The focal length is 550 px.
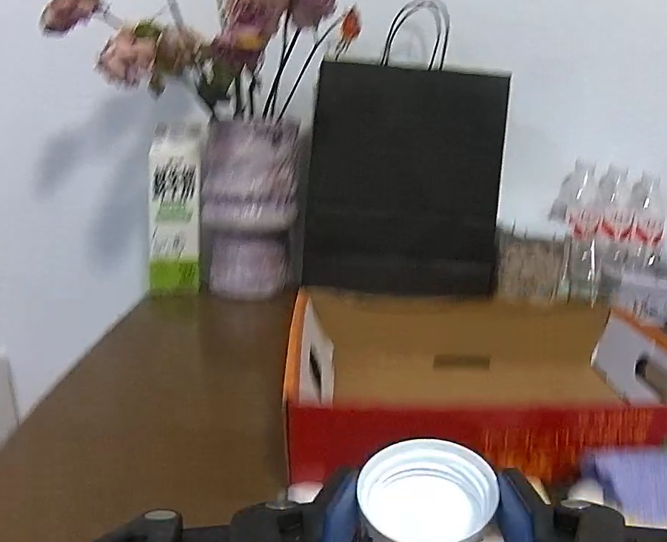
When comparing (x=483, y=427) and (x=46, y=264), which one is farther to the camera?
(x=46, y=264)

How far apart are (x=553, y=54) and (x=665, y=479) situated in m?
0.699

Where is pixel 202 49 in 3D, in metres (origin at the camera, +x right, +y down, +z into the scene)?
(-0.178, -0.289, 0.670)

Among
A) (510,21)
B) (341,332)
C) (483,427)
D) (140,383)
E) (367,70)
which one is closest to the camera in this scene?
(483,427)

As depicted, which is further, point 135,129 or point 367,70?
point 135,129

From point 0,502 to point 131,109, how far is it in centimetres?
65.7

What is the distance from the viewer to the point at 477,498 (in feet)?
0.405

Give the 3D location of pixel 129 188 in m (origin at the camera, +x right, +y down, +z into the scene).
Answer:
(-0.330, -0.137, 0.841)

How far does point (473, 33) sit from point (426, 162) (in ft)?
0.800

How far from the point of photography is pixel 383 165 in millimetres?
716

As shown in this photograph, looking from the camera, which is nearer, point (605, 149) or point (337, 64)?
point (337, 64)

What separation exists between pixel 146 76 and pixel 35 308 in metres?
0.499

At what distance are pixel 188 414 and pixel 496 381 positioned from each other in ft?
0.945

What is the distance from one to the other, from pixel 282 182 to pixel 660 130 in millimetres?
615

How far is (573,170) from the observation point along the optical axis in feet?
2.596

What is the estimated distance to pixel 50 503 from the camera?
310mm

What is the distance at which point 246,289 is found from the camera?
75.5 centimetres

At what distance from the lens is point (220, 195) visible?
72.2 centimetres

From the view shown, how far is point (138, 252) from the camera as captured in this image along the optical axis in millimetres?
862

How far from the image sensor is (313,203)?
72.8 centimetres

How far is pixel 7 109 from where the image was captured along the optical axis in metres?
0.814

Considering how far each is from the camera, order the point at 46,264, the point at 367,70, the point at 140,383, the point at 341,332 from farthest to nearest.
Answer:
the point at 46,264
the point at 367,70
the point at 341,332
the point at 140,383

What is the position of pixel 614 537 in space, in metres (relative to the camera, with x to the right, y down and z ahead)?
(0.048, 0.046, 0.079)
